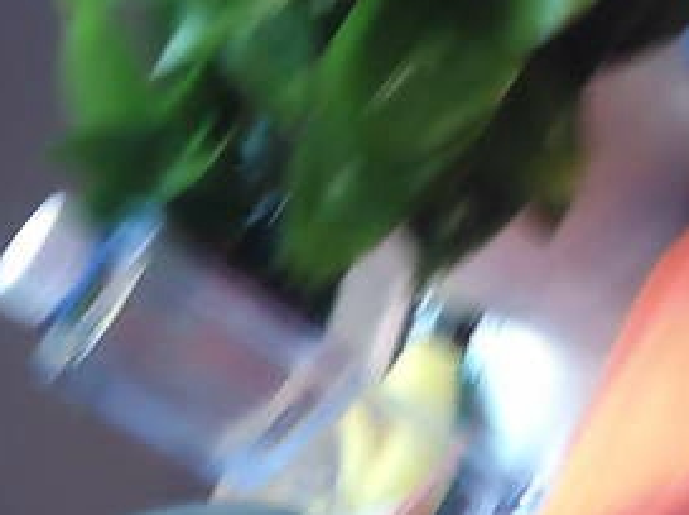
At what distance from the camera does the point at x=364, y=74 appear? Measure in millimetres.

292 millimetres

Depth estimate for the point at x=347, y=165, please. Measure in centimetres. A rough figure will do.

29 centimetres

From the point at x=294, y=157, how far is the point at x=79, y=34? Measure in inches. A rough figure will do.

4 inches

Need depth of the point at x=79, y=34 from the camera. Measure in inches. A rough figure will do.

14 inches

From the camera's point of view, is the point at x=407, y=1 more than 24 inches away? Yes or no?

no

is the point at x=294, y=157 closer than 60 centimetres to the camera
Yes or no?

yes

